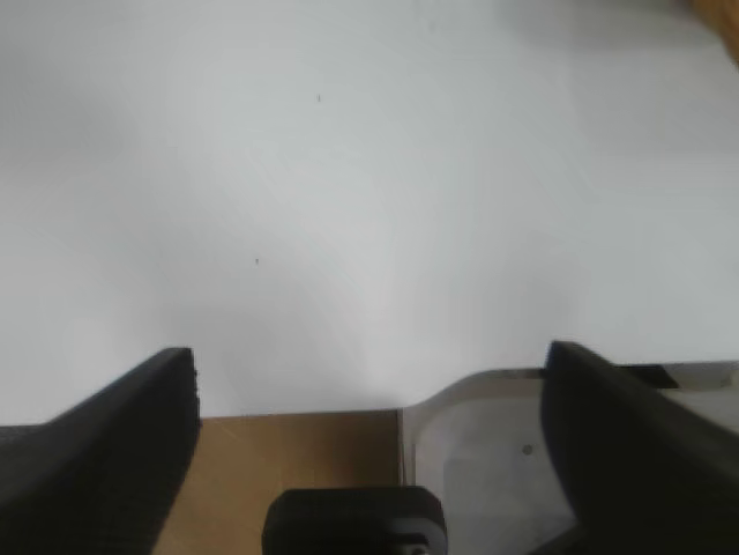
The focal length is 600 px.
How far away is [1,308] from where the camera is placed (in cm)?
33.8

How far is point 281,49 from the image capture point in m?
0.29

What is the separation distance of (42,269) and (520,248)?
262 mm

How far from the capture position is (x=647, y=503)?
8.5 centimetres

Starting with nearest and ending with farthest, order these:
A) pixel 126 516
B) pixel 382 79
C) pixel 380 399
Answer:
pixel 126 516
pixel 382 79
pixel 380 399

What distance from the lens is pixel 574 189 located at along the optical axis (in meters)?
0.31

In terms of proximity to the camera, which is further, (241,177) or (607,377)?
(241,177)

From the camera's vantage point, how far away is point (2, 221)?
32.2 cm

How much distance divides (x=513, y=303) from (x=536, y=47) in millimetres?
134

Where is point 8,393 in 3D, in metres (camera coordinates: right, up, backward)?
(-0.217, -0.078, -0.355)

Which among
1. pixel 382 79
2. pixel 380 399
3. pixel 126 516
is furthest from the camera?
pixel 380 399

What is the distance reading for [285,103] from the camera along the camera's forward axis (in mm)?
299

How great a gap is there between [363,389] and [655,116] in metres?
0.21

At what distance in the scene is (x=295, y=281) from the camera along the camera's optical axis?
12.72 inches

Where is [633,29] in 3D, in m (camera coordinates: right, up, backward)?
(0.126, 0.114, -0.296)

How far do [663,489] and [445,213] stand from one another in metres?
0.24

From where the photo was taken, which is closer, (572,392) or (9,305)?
(572,392)

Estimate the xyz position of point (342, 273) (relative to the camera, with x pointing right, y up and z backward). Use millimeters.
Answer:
(-19, -6, -321)

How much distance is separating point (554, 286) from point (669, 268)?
6.7 cm

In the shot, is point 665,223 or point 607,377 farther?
point 665,223

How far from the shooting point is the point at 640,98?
30.3cm

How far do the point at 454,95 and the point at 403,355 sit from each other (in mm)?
145

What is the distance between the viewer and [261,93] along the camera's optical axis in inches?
11.74
